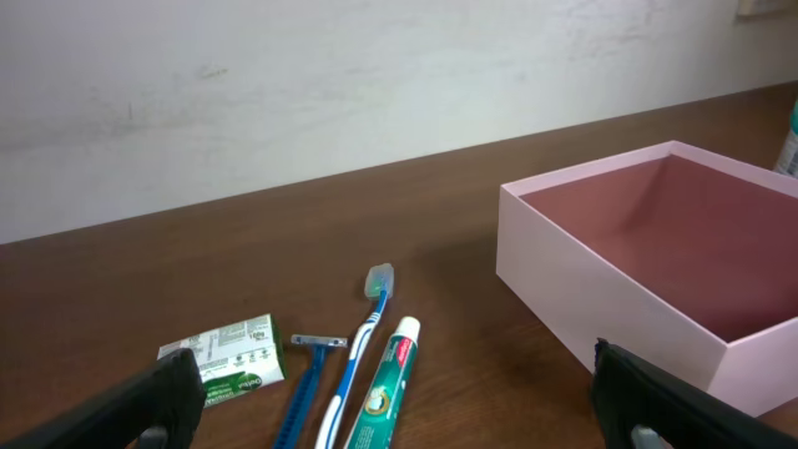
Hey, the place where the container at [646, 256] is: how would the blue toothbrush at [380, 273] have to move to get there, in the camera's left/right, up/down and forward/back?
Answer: 25.3 centimetres right; 1.6 centimetres up; 0.5 centimetres forward
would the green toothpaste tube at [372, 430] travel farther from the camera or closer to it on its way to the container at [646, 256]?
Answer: farther
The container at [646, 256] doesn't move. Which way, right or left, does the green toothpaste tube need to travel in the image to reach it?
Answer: right
